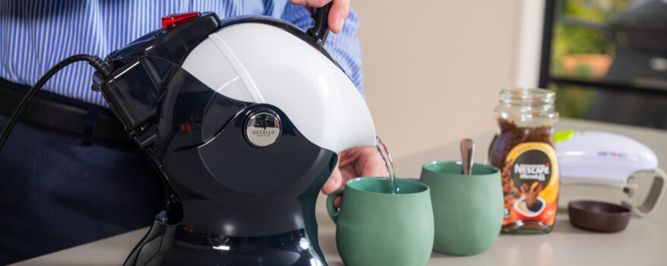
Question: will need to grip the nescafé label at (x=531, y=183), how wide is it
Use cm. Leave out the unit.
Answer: 6.2

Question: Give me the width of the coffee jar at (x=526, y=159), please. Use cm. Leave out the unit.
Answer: 7.6

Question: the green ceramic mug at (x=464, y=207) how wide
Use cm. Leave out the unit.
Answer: 9.8

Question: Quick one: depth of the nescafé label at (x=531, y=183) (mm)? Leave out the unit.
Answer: 1112

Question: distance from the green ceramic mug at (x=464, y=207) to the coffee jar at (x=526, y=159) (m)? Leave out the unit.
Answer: 0.123

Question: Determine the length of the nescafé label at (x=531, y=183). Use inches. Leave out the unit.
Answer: 3.4

